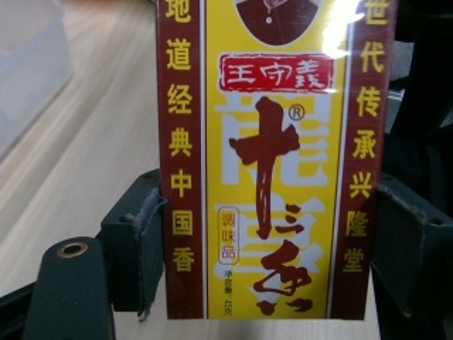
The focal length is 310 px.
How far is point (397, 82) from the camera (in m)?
1.416
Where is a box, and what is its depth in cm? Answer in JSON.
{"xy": [272, 65], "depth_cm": 7.4}
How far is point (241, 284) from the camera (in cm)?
8.9
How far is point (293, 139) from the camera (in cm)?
8.0
